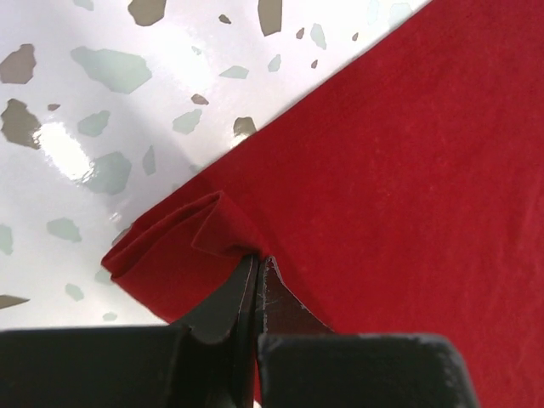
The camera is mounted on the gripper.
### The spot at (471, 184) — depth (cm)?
23.6 centimetres

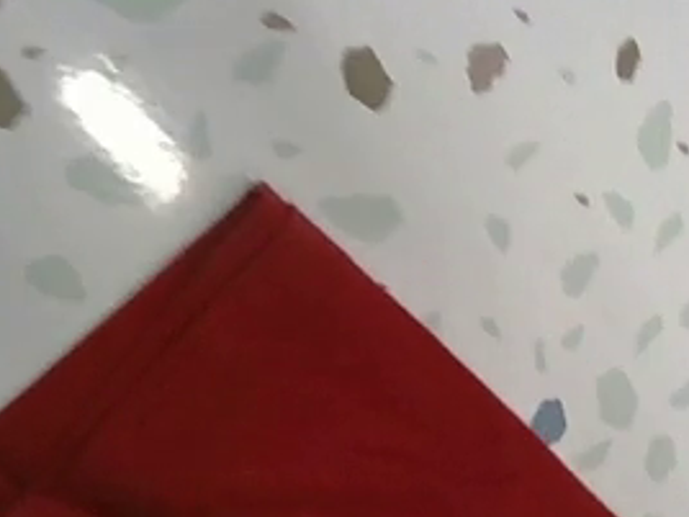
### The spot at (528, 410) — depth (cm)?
31.8 centimetres

